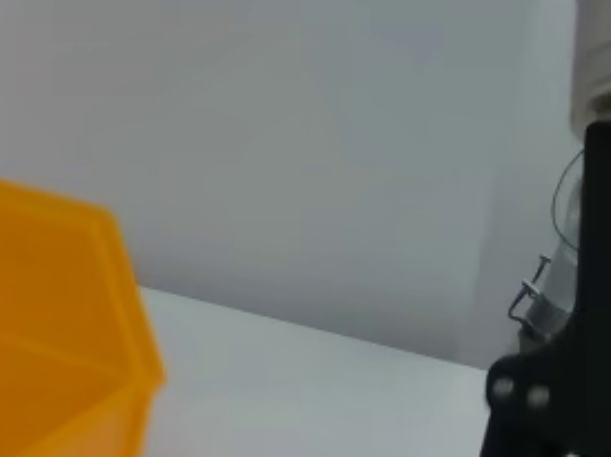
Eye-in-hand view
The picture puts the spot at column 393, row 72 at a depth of 85.8 centimetres.
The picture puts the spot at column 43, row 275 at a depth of 54.1 centimetres.
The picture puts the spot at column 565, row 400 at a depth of 33.9 centimetres.
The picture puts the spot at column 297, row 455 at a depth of 65.8 centimetres.
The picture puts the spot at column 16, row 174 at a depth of 88.6 centimetres.
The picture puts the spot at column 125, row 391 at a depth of 52.1 centimetres.
